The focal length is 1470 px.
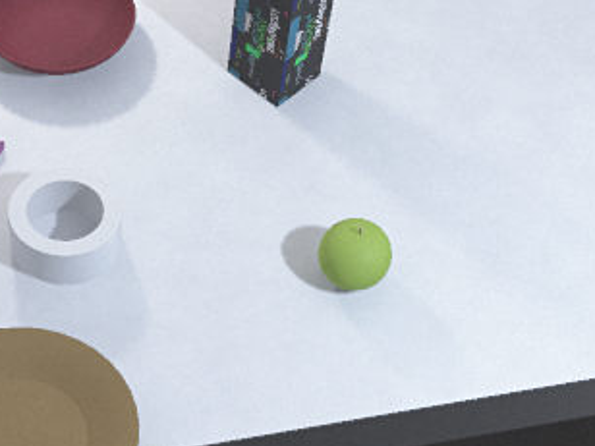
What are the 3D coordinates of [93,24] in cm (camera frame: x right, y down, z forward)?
(-22.7, -22.2, 164.1)

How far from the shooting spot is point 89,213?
147.2cm

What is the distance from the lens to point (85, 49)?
1.616 metres

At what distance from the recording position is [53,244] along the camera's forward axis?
4.566 feet

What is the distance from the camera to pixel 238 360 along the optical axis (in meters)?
1.392

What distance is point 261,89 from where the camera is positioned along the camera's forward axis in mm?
1598

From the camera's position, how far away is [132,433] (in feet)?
4.281

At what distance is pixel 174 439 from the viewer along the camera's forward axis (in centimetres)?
133.0

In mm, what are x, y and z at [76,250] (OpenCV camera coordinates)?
(-211, 25, 1391)

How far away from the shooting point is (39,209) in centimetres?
145.7

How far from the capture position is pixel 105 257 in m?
1.420

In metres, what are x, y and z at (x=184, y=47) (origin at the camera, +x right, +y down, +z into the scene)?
(-0.126, -0.195, 1.640)
